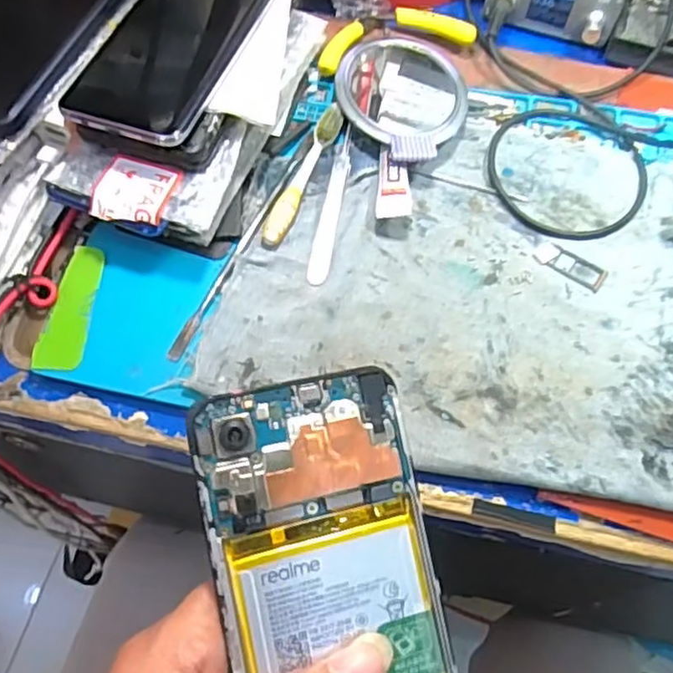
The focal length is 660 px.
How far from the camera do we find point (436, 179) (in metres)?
0.402

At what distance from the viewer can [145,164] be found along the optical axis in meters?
0.357

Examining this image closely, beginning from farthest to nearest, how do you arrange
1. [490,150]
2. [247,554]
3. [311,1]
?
[311,1] > [490,150] > [247,554]

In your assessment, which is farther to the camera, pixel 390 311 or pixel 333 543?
pixel 390 311

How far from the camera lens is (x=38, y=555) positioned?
1105mm

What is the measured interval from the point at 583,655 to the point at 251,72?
1.579ft

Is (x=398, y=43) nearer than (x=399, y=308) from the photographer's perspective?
No

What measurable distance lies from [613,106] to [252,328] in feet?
0.888

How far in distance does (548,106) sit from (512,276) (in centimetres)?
12.8

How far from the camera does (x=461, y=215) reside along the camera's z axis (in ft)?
1.277

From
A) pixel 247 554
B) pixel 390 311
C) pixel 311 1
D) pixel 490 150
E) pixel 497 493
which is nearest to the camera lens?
pixel 247 554

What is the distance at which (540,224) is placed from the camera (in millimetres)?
387

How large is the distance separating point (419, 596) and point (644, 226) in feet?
0.894

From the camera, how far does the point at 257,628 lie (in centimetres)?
20.4

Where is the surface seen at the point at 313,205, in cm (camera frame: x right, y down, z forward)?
(-1.3, -7.7, 39.1)

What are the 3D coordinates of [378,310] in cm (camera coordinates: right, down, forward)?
(2.3, -1.4, 36.1)

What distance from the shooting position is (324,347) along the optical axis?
1.149ft

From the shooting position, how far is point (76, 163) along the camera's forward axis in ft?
1.185

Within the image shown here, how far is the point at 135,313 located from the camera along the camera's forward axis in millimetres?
358

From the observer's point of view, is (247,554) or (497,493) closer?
(247,554)

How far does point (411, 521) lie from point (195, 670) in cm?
8.0

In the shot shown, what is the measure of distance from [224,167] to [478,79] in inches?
7.80

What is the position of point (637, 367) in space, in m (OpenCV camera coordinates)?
(0.156, 0.016, 0.341)
